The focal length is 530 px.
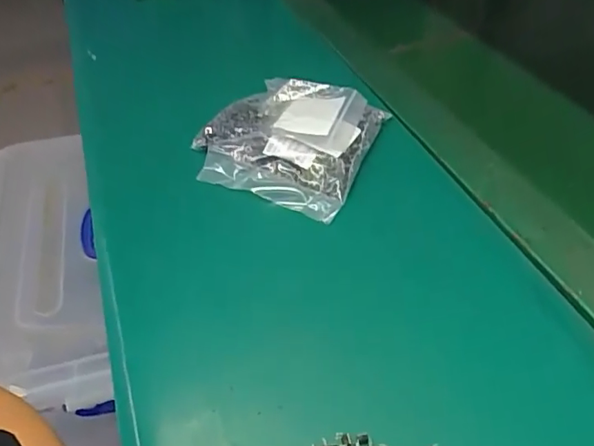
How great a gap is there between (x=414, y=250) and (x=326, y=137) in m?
0.12

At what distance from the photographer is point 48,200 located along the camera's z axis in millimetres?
953

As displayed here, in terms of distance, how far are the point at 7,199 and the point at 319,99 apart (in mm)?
745

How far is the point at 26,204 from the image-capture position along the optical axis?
3.181ft

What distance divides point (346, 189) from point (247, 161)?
9.1 cm

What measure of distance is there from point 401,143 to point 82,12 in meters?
0.60

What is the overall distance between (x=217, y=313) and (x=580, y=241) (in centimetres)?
35.6

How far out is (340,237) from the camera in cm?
44.2

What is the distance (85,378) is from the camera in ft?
2.35

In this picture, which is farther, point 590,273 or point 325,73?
point 325,73

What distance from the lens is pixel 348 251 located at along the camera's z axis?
44.8cm

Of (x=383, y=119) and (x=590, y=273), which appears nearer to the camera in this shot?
(x=590, y=273)

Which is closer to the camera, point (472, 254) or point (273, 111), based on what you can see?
point (472, 254)

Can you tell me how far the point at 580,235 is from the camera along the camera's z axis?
40.6 centimetres

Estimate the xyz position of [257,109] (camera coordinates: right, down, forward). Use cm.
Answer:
(-3.7, -10.6, 49.4)

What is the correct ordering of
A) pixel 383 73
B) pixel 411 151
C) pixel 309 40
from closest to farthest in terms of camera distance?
pixel 411 151, pixel 309 40, pixel 383 73

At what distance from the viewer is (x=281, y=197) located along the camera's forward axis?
443 millimetres

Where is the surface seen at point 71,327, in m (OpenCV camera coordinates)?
(-0.332, 0.154, 0.781)

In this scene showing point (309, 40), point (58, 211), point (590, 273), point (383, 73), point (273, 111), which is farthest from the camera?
point (58, 211)

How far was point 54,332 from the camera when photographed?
2.578ft

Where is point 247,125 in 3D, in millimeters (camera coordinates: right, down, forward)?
(-45, -89, 483)

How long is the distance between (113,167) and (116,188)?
4.9 centimetres

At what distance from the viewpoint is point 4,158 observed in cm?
101.4
